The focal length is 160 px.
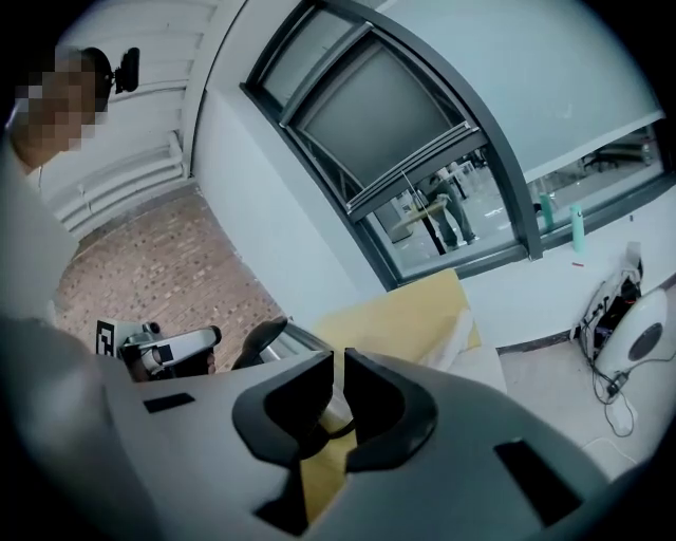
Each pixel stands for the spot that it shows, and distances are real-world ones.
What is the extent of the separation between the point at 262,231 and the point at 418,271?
1.218 m

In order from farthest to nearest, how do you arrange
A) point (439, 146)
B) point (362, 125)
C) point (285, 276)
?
point (285, 276), point (362, 125), point (439, 146)

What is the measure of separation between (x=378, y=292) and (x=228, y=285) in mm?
1386

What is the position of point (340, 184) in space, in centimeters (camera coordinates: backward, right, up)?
(-100.2, 1.2, 57.8)

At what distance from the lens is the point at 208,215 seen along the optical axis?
4.599 feet

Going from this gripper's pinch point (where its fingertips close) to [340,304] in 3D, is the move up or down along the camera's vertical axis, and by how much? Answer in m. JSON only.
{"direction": "down", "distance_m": 0.176}

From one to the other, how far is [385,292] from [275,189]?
95.4 centimetres

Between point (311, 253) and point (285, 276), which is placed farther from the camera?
point (285, 276)

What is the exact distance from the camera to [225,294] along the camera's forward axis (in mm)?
1345

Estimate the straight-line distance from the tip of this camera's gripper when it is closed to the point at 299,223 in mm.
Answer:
852

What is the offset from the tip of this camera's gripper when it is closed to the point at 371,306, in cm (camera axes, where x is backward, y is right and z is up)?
(-43.8, 12.0, -7.5)

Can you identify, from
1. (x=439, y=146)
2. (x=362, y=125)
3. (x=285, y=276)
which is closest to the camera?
(x=439, y=146)

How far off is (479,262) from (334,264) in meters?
0.853

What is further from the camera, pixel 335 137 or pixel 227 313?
pixel 227 313

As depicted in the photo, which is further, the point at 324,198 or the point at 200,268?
the point at 200,268

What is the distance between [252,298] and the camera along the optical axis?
1.505 m

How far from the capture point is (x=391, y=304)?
47.5 centimetres

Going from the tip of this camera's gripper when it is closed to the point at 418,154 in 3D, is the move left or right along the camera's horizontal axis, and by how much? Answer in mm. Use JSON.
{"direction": "right", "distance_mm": 384}

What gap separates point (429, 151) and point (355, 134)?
0.554 metres

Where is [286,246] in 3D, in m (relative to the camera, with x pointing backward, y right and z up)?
(-1.034, -0.348, 0.157)

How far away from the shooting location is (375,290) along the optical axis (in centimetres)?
101.0

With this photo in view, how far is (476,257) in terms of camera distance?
0.804 metres

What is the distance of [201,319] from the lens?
113.6cm

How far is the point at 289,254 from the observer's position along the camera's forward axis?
105.2 centimetres

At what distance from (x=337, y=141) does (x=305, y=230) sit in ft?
2.352

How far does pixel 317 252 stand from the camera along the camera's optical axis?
906mm

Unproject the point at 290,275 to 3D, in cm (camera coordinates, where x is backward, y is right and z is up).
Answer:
(-118.2, -36.3, -3.8)
